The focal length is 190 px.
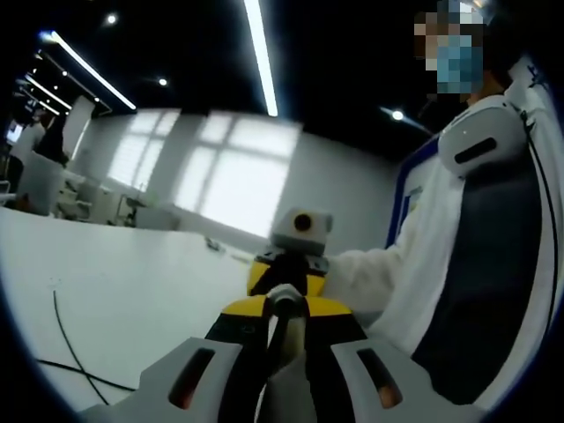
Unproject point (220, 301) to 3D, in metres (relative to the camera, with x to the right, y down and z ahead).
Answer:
(-0.251, 0.350, 0.646)

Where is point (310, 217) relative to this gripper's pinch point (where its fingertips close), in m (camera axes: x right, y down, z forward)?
(0.033, -0.053, 0.143)

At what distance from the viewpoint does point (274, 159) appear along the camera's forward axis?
2.580 meters

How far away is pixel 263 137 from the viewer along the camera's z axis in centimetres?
261.5

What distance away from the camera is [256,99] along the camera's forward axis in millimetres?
2478

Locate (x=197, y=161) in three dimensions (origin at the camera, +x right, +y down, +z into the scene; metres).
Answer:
(-1.339, -0.792, 2.596)

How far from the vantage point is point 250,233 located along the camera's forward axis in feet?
8.179

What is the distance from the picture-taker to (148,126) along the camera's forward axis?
2682 mm

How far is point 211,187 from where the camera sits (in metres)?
2.560

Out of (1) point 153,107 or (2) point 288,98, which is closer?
(2) point 288,98

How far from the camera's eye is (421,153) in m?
1.793

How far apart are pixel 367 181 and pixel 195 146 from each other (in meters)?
2.721

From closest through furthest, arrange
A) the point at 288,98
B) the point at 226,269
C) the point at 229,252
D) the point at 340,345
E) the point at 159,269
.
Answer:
the point at 340,345
the point at 159,269
the point at 226,269
the point at 229,252
the point at 288,98

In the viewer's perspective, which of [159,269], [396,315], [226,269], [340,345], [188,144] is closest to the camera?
[340,345]

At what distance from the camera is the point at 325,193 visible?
2.518 meters

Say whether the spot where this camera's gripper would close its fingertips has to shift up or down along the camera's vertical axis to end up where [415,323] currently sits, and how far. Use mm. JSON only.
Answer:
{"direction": "down", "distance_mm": 80}

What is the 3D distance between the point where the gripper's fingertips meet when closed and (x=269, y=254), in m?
0.120

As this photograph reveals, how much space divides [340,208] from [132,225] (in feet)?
10.665

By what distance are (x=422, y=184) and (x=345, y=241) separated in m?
1.285

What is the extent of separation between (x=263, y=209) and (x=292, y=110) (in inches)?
62.46

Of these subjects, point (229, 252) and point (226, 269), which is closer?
point (226, 269)

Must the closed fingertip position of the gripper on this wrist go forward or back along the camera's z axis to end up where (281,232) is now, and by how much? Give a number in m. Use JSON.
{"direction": "forward", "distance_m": 0.142}

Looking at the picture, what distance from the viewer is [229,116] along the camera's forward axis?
8.728 ft

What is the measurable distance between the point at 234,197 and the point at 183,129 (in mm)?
1605

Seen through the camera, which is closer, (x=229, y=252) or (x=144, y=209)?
(x=144, y=209)

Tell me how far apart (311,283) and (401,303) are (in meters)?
0.161

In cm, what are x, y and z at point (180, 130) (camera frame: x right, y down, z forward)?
(-180.8, -142.4, 265.3)
